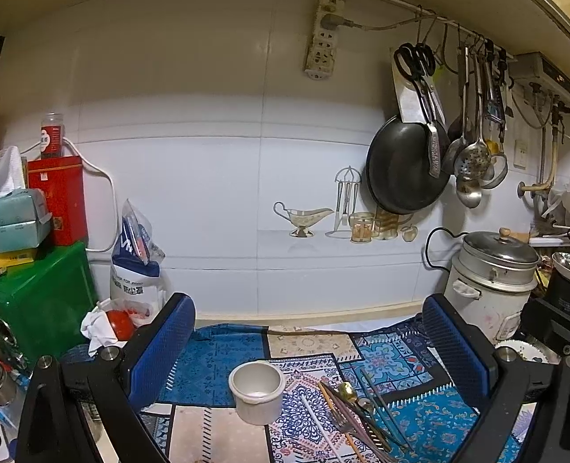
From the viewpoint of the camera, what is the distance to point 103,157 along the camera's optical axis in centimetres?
49.9

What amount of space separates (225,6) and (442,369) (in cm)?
95.5

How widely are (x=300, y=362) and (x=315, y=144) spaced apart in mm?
483

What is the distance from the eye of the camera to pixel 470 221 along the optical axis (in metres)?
0.678

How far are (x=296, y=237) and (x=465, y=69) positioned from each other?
575mm

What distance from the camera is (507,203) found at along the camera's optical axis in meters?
0.684

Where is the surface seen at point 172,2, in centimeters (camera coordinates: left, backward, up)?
(27.1, -40.8, 50.3)

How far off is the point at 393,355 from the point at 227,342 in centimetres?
40.2

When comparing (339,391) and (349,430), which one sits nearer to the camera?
(349,430)

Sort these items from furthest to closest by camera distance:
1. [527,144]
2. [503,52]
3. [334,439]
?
[527,144]
[503,52]
[334,439]

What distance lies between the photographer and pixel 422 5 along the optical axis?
0.394m

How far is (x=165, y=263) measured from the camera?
59.4 centimetres

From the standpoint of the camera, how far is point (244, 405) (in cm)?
37.4

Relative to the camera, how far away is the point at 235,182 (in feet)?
1.841

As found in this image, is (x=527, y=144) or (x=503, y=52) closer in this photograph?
(x=503, y=52)

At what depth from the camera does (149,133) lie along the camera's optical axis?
1.647 ft

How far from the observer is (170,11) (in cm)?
41.6

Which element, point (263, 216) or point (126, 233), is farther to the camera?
point (263, 216)

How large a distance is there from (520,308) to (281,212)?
2.087ft

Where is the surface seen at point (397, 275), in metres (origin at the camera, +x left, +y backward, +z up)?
(-0.303, -0.690, -0.122)

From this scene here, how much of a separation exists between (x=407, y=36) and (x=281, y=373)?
2.576ft

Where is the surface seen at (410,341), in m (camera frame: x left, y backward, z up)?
(-0.319, -0.610, -0.289)

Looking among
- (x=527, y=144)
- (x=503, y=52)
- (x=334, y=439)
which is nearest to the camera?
(x=334, y=439)
